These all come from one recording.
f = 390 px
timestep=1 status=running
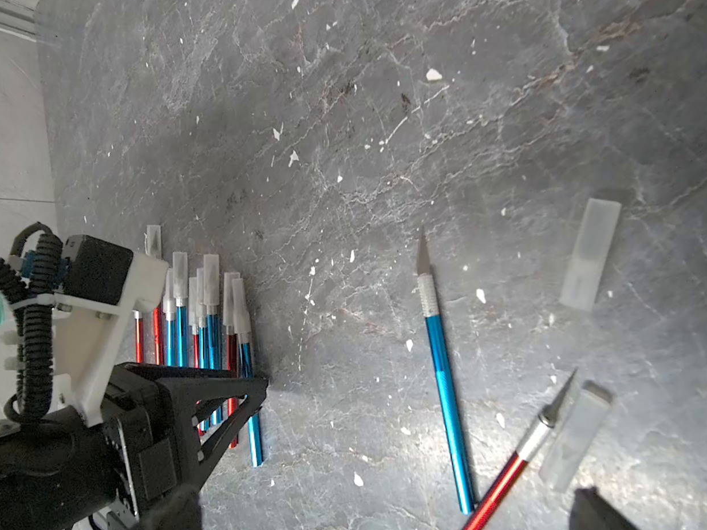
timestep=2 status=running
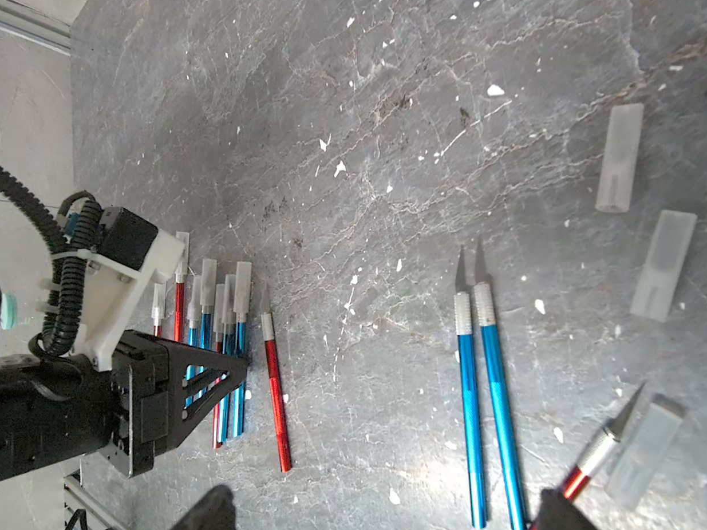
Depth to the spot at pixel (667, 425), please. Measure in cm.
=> 14.3 cm from the camera.
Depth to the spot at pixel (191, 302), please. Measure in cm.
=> It's 38.3 cm away.
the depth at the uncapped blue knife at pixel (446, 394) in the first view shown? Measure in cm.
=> About 19.1 cm.
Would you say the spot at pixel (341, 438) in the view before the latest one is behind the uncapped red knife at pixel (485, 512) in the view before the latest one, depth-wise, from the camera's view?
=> yes
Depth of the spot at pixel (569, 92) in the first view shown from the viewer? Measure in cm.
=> Depth: 15.3 cm.
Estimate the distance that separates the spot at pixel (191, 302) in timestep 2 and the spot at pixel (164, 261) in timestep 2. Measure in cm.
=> 13.4 cm or so.
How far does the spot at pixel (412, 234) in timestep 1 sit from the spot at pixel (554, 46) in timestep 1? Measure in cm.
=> Close to 10.0 cm.
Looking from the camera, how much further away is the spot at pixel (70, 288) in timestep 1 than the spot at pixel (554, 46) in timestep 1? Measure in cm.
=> 4.8 cm more distance.
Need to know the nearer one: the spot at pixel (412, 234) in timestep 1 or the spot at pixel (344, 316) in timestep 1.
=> The spot at pixel (412, 234) in timestep 1 is nearer the lens.
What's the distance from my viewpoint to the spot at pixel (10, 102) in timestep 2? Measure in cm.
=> Around 69.3 cm.
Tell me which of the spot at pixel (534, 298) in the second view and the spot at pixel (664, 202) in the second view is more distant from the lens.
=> The spot at pixel (534, 298) in the second view.
